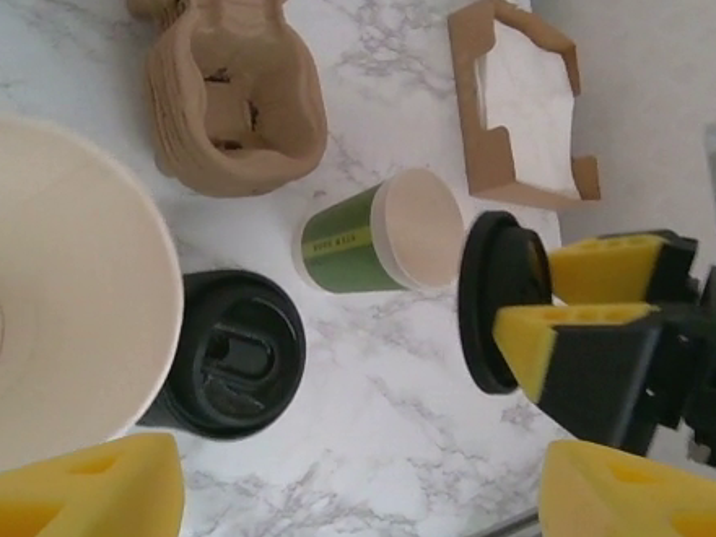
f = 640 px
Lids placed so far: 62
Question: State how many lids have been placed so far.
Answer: 62 lids have been placed so far.

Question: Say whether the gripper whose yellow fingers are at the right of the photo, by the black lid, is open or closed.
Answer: It is closed on the black lid.

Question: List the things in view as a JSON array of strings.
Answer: ["green and white paper cup", "black lid", "black cup with a lid", "large white round container", "brown molded cardboard carrier", "brown cardboard holder with white napkins", "yellow and black gripper parts", "white marbled surface"]

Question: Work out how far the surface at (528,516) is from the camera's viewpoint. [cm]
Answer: Around 66.0 centimeters.

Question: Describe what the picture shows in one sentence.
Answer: A yellow and black gripper holds a black lid near an open green paper cup on a white marbled surface, with a black lidded cup, a large white container, a cardboard carrier and a napkin holder around it.

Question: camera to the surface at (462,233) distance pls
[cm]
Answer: Around 44.8 centimeters.

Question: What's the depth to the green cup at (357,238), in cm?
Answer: Around 43.0 centimeters.

